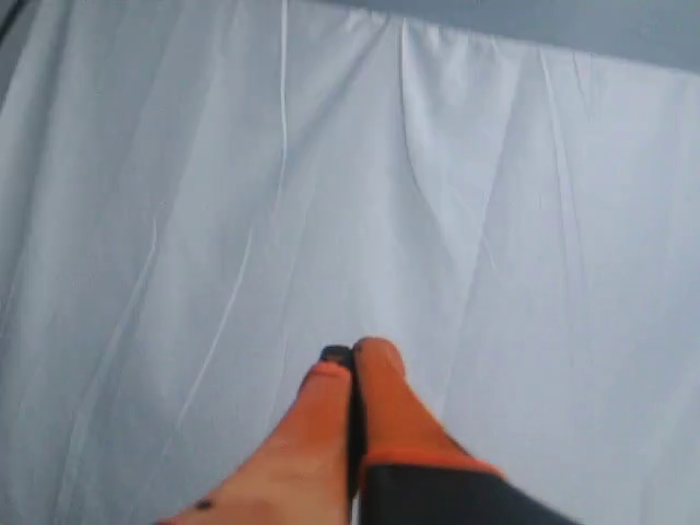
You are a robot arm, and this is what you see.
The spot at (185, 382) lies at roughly 78.6 cm from the camera.
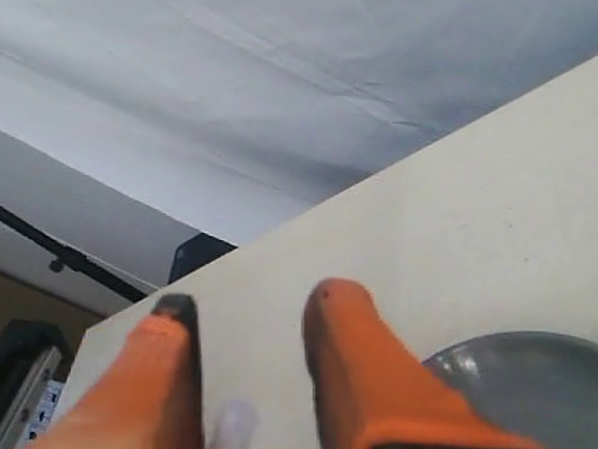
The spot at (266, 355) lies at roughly 62.3 cm from the camera.
